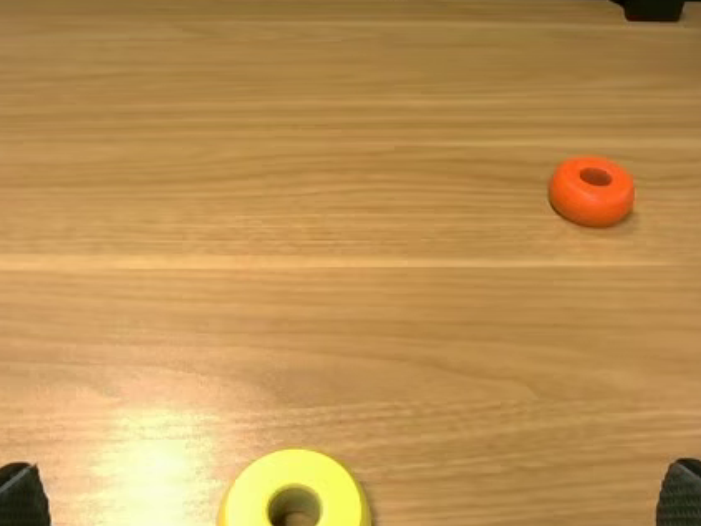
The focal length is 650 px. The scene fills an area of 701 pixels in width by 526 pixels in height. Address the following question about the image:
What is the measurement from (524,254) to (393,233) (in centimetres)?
6.6

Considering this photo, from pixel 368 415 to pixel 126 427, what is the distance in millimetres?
91

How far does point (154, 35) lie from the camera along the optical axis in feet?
1.62

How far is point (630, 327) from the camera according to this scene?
287 mm

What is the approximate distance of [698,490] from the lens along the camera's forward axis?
7.4 centimetres

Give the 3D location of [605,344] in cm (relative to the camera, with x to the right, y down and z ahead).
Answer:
(11.0, 3.5, 28.0)

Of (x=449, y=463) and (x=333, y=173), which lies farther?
(x=333, y=173)

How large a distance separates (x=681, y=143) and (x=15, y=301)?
0.39 m

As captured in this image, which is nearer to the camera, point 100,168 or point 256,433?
point 256,433

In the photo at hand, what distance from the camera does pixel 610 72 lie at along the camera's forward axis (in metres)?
0.48

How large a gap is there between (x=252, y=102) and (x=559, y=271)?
22.6cm

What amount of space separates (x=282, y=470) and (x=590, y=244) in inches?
8.01

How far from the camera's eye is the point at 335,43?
1.617 ft

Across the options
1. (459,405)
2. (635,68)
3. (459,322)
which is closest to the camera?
(459,405)

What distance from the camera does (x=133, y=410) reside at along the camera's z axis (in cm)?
24.5

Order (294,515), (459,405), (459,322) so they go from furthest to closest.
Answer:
(459,322) > (459,405) > (294,515)

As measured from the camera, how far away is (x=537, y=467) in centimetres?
23.4

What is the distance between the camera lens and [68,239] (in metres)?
0.32

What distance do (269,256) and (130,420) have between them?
0.10 metres

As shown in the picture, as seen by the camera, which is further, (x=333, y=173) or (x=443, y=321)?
(x=333, y=173)

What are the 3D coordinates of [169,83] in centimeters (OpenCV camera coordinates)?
(-12.2, -12.1, 43.9)

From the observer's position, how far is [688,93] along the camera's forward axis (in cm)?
45.7

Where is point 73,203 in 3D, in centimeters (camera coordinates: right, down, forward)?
(-14.5, -3.1, 33.9)
